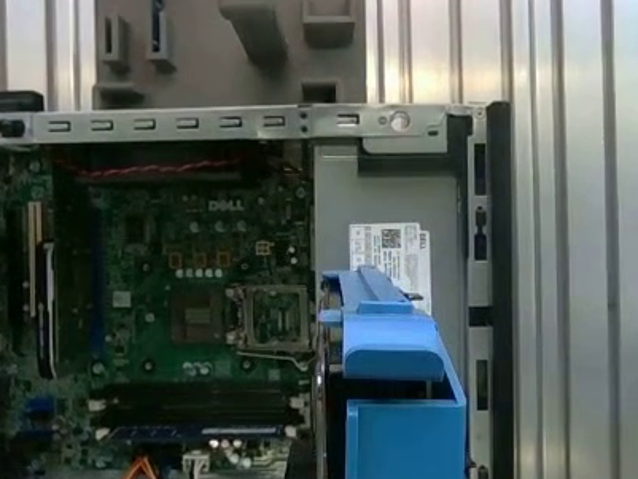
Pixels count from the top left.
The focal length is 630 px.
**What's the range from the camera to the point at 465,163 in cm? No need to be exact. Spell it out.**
thirty-three centimetres

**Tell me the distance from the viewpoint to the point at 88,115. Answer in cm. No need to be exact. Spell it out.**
thirty-two centimetres

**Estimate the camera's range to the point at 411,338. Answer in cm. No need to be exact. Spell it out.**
twelve centimetres

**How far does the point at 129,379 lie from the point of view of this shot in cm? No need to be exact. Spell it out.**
forty-nine centimetres

